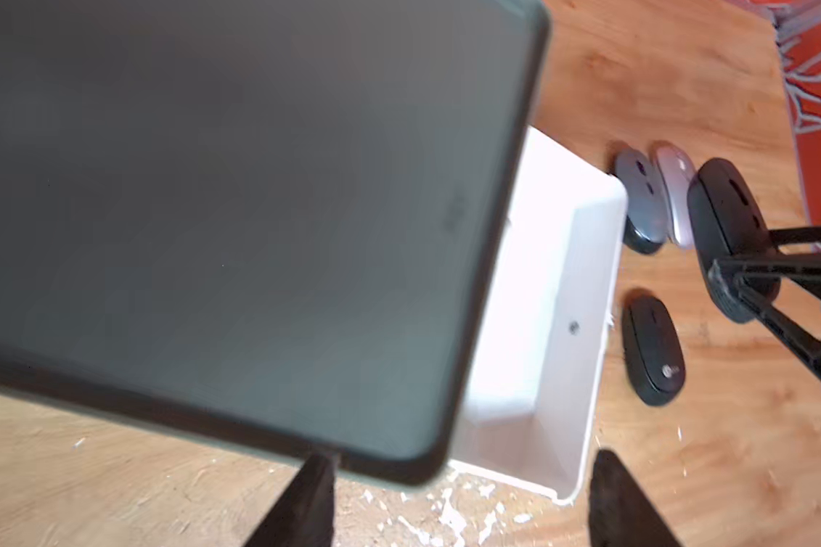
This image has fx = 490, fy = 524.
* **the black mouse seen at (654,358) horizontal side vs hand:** right
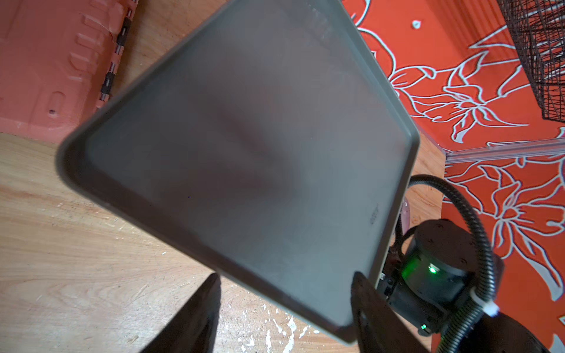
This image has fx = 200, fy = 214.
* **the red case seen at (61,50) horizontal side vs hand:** left
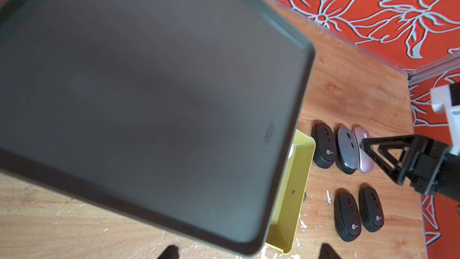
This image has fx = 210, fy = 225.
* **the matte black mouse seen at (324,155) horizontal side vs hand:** right
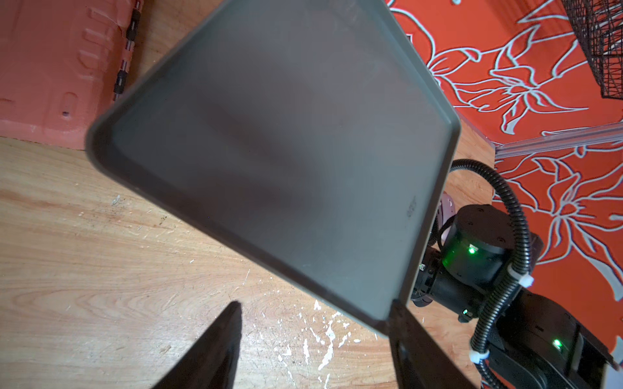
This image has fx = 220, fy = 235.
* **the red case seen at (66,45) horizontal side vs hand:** left
